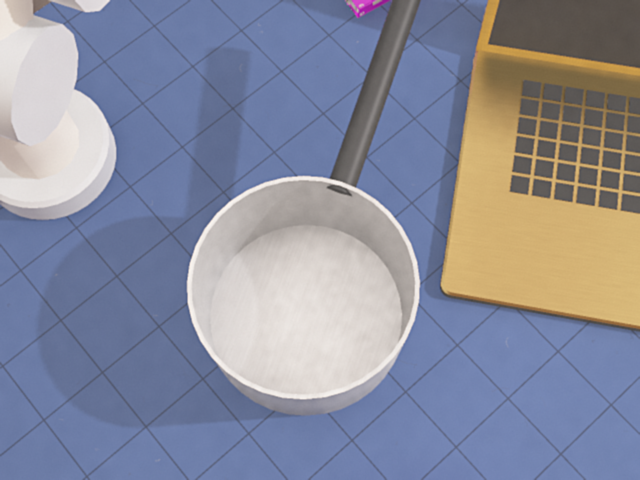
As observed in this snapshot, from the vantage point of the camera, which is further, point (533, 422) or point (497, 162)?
point (497, 162)

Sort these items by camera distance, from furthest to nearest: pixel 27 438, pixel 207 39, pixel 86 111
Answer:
pixel 207 39 → pixel 86 111 → pixel 27 438

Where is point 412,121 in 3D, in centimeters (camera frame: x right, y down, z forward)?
(8.3, -10.7, 79.4)

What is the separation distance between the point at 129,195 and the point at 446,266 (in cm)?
28.2

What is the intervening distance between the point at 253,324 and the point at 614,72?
396 mm

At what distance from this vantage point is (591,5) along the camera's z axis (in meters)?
0.742

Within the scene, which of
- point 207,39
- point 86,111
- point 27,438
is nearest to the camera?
point 27,438

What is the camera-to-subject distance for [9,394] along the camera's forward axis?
713mm

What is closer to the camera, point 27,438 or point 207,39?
point 27,438

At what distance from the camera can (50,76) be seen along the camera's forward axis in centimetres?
62.8

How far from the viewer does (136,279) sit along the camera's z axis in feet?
2.446

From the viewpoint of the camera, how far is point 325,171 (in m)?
0.778

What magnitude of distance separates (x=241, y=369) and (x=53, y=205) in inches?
8.23

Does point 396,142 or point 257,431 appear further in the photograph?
point 396,142

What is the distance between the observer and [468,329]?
72.9cm

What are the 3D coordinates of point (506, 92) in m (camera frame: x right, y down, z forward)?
(0.167, -0.132, 0.790)

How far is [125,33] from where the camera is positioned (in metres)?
0.827

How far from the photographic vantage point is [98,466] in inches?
27.31

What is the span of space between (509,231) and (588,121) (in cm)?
12.9

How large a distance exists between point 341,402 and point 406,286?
103 millimetres

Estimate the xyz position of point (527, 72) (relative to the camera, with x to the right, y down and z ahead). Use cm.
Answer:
(18.8, -15.2, 79.7)

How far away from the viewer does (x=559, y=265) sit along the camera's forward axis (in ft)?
2.410

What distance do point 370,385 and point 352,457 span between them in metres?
0.068
